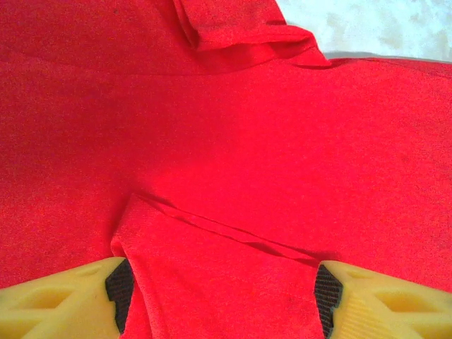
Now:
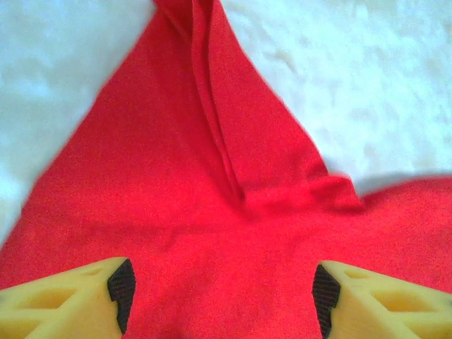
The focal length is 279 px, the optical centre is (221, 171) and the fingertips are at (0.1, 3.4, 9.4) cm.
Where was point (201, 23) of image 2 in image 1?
out of view
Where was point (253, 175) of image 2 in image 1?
[206, 17]
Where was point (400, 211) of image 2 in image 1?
[368, 77]
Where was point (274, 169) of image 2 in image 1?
[229, 13]
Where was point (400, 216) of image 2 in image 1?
[369, 84]
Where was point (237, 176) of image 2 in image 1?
[189, 16]
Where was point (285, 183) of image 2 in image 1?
[242, 27]
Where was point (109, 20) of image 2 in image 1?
out of view
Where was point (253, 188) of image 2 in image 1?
[207, 29]
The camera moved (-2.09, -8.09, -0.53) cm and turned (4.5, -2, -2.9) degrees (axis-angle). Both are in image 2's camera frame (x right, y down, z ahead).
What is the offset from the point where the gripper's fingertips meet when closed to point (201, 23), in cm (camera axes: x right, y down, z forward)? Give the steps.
Same point in image 1: out of view, so can't triangulate
Depth ≈ 18.9 cm
Right of the camera ≈ -1.3 cm
Down from the camera ≈ -10.2 cm
Offset = (right, down, depth) - fingertips = (-1.3, -10.2, 18.9) - (0.1, 3.4, 9.4) = (-1.4, -13.6, 9.5) cm
Would closing now pinch that exact spot? no
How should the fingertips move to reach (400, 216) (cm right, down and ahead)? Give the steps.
Same point in image 1: (369, 84)
Lens distortion: small
Without the rotation = (369, 84) rotated by (-4.5, 2, 2.9) degrees = (382, 114)
Shift in y = 114 - 216 = -102 px
Pixels from centre = 114 - 171 = -57 px
Depth = (focal length · move down - pixels from centre · move ahead) / shift = (279 · (-8.09) - (-57) · (-0.53)) / (-102) = (-2257.11 - 30.21) / (-102) = -2287.32 / (-102) = 22.4 cm
Right of the camera ≈ 14.6 cm
Down from the camera ≈ 3.6 cm
Offset = (right, down, depth) - fingertips = (14.6, 3.6, 22.4) - (0.1, 3.4, 9.4) = (14.5, 0.2, 13.0) cm
Would closing now pinch that exact spot? no
